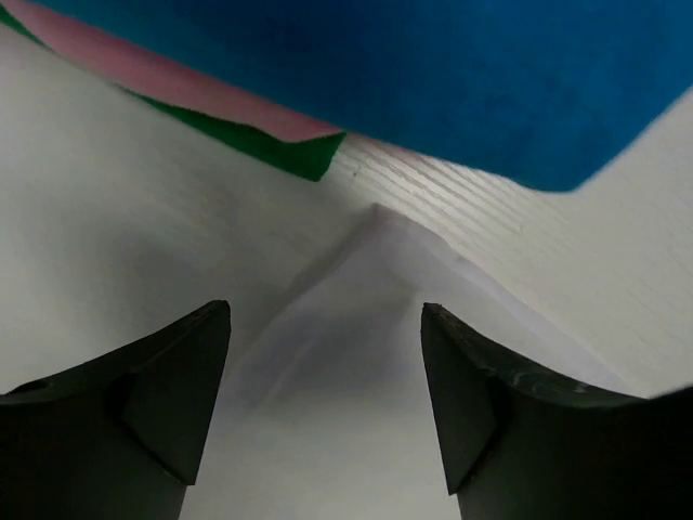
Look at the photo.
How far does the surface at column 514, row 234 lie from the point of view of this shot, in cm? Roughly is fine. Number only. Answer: 17
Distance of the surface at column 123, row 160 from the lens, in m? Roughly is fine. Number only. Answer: 0.15
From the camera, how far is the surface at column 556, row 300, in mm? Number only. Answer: 179
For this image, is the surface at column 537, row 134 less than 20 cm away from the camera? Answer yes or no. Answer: Yes.
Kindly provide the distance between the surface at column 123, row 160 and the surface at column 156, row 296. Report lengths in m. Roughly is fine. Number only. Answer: 0.05
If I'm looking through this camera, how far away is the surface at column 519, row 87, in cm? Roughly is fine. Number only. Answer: 7
